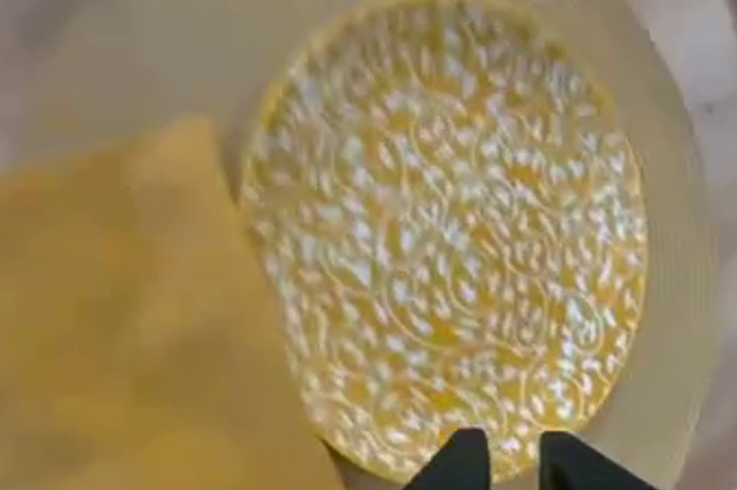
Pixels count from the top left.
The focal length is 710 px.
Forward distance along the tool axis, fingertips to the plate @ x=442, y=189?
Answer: 22.8 cm
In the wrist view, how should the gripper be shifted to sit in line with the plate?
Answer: Left: 1.2 cm, then up: 1.0 cm
